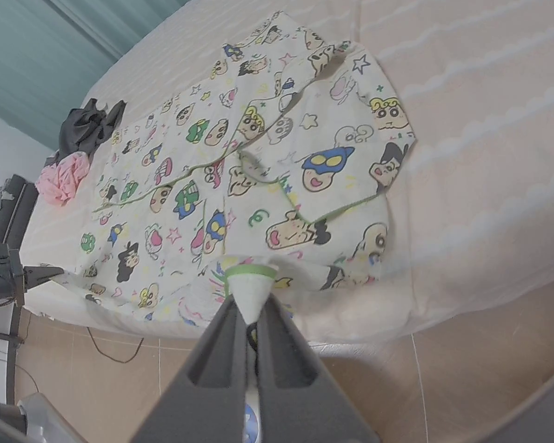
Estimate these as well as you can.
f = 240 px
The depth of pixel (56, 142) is 70.3 inches.
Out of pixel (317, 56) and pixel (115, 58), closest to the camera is pixel (317, 56).
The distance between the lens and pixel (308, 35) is 11.7 inches.
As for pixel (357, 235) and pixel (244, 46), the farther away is pixel (244, 46).
